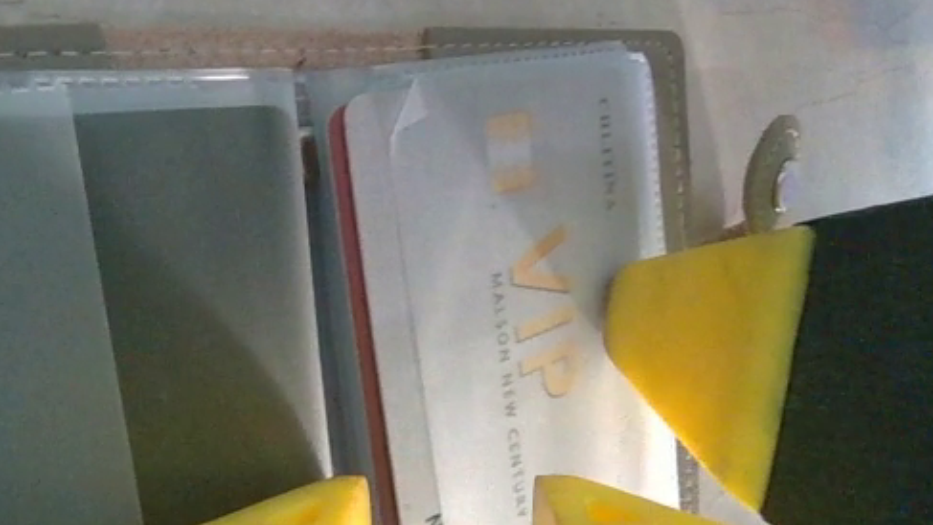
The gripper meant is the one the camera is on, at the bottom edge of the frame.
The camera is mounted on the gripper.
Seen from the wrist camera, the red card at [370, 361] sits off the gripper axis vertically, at 1.5 cm up.
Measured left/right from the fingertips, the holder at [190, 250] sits 2.8 cm to the left.
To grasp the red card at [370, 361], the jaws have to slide left.
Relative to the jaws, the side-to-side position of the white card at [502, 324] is 0.8 cm to the right.
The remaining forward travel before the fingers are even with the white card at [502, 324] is 2.5 cm.
